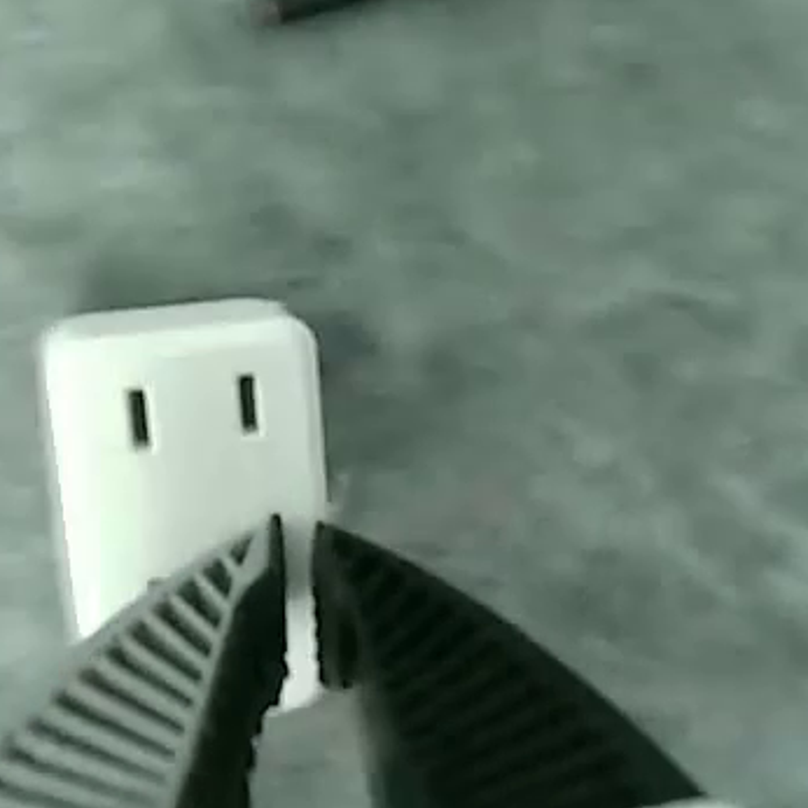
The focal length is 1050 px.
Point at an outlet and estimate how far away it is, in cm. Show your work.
Location: (183, 409)
Endpoints: (57, 516), (325, 499)
Size in pixels = √((325 - 57)² + (516 - 499)²) = 269 px
True size ≈ 3.2 cm
Depth = focal length · true size / size in pixels = 1050 · 3.2 / 269 = 12.5 cm
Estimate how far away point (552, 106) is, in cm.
13.3
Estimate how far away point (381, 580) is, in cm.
11.4
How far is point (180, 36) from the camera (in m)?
0.129
